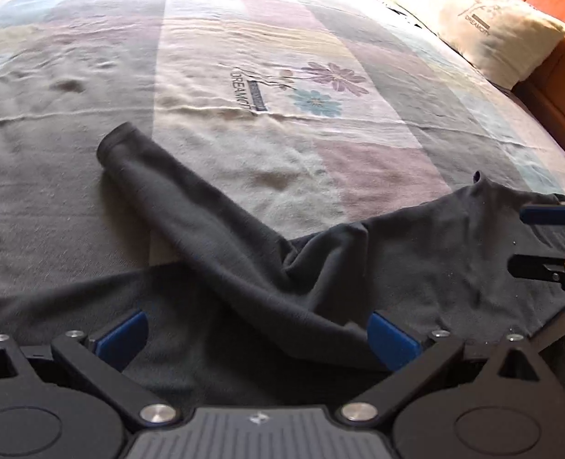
Q: Compute the depth of the spot at pixel x=39, y=82 in camera coordinates.
A: 32.0 centimetres
Q: Where along the depth axis is the spot at pixel x=127, y=214, counting from the camera?
A: 24.8 centimetres
Q: Can you measure the spot at pixel x=146, y=308 to the spot at pixel x=39, y=82?
A: 33.8 centimetres
Q: what is distance of the spot at pixel x=350, y=220 to the camera
A: 31.0 centimetres
Q: Checking: how far is the spot at pixel x=146, y=308 from my camera right now?
A: 20.7 centimetres
